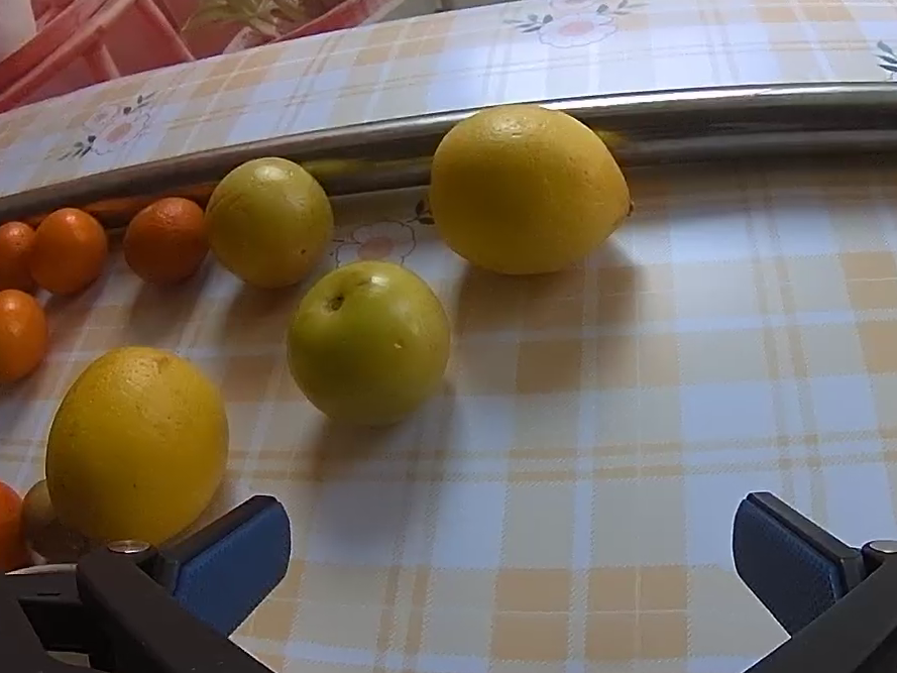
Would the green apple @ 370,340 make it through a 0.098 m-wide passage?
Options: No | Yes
Yes
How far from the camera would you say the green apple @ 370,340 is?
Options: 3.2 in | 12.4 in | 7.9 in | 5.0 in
7.9 in
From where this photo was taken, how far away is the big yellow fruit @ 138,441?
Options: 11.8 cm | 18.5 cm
18.5 cm
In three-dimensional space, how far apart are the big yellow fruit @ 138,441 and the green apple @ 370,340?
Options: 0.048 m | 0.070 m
0.070 m
